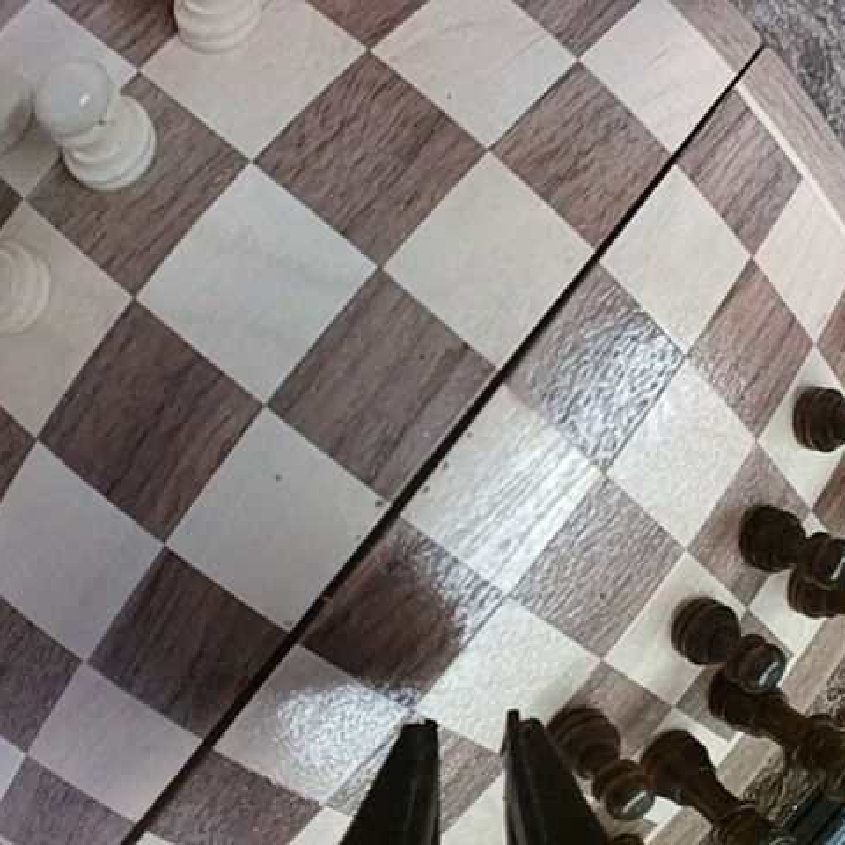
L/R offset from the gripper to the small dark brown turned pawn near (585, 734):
2.5 cm to the right
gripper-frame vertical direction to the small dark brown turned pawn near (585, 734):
down
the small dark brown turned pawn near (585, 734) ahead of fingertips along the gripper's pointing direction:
1.7 cm
